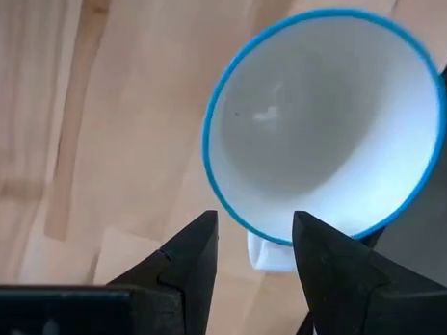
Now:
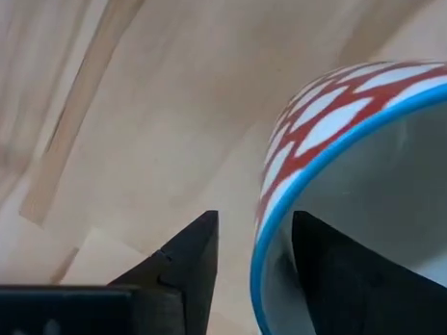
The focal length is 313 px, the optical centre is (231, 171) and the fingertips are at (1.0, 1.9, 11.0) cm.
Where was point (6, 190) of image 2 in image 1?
[30, 217]
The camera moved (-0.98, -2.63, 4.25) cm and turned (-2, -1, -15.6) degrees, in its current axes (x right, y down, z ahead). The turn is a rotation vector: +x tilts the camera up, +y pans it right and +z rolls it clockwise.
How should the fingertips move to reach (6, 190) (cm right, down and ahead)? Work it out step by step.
Same point in image 1: (30, 217)
Lens distortion: small
Without the rotation = (30, 217) rotated by (2, 1, 15.6) degrees = (34, 151)
Shift in y = 151 - 190 = -39 px
Pixels from centre = 151 - 171 = -20 px
Depth = (focal length · move down - pixels from centre · move ahead) / shift = (313 · (-2.63) - (-20) · 4.25) / (-39) = (-823.19 - (-85)) / (-39) = -738.19 / (-39) = 18.9 cm
Right of the camera ≈ -13.8 cm
Down from the camera ≈ 1.2 cm
Offset = (right, down, depth) - fingertips = (-13.8, 1.2, 18.9) - (1.0, 1.9, 11.0) = (-14.8, -0.7, 7.9) cm
Between the fingers? no
